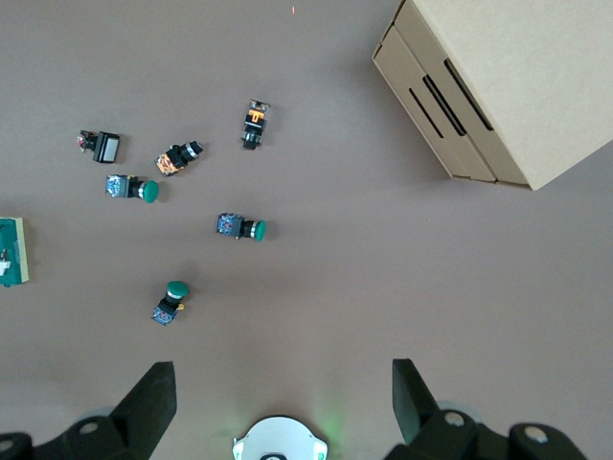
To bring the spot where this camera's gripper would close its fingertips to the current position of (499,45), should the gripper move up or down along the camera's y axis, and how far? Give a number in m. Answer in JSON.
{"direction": "up", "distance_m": 0.244}

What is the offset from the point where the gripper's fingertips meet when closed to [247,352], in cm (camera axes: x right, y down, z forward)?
(-10.7, 17.3, 55.0)

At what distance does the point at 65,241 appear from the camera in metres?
0.678

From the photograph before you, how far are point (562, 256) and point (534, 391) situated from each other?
0.897 feet

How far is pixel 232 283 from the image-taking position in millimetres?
687

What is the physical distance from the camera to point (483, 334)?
69.6 centimetres

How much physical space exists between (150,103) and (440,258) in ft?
1.882

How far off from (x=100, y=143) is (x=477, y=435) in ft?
2.213

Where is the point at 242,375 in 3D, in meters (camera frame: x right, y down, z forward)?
(-0.129, 0.281, 0.723)

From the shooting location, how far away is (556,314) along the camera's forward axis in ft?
2.247

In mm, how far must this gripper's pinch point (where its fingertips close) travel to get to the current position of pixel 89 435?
81

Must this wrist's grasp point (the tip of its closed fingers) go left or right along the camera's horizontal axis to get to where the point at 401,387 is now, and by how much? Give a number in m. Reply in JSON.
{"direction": "right", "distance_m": 0.044}

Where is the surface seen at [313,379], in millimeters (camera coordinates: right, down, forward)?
(10, 290, 722)

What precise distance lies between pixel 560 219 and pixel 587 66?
1.186ft

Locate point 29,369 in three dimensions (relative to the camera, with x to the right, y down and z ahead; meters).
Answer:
(-0.556, 0.275, 0.731)

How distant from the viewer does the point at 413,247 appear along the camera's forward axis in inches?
26.23

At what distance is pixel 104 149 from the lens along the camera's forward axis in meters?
0.616

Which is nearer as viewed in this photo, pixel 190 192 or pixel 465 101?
pixel 465 101

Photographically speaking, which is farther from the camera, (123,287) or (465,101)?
(123,287)

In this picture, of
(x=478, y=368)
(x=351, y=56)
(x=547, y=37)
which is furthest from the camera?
(x=478, y=368)

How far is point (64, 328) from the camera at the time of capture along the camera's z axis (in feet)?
2.336

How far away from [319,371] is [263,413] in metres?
0.146

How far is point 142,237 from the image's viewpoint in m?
0.673

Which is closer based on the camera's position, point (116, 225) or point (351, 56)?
point (351, 56)

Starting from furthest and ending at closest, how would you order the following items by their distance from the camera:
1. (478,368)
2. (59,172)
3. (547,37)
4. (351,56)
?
(478,368), (59,172), (351,56), (547,37)

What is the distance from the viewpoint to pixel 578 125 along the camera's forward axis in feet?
1.232

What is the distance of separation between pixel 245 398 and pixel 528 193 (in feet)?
2.140
